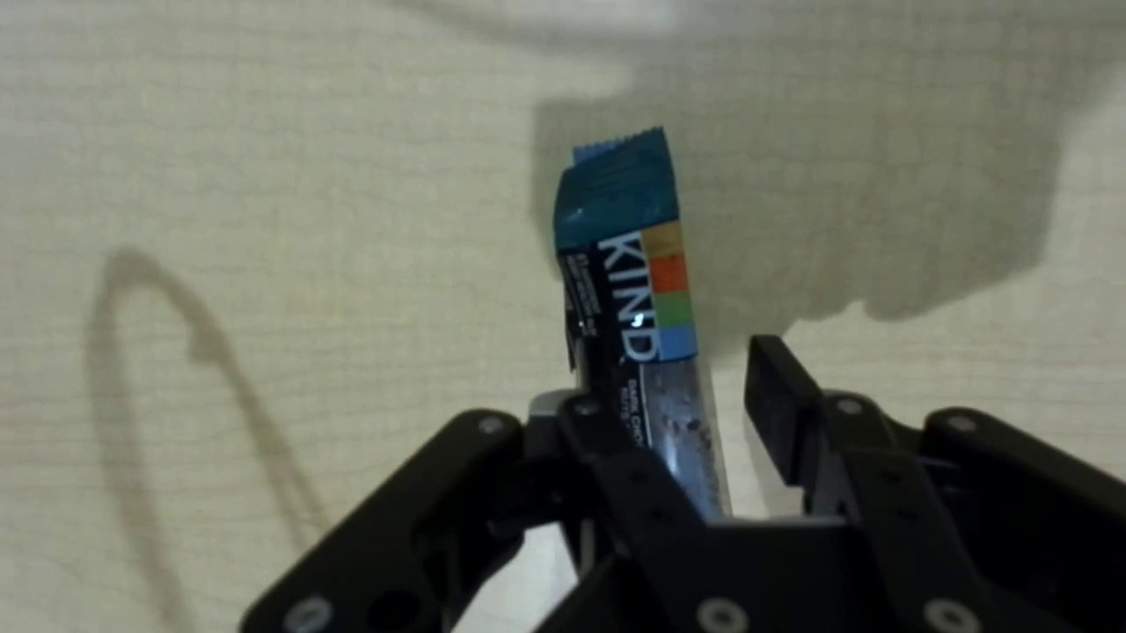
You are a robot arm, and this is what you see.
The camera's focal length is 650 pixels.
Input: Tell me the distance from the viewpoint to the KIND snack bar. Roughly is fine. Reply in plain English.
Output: Around 18 cm.
